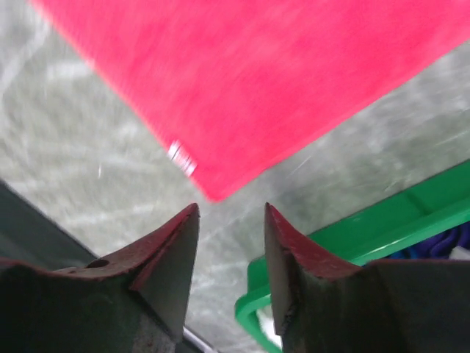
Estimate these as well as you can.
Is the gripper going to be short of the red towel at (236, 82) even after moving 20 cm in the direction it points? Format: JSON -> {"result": false}
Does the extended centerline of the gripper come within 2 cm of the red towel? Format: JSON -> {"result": true}
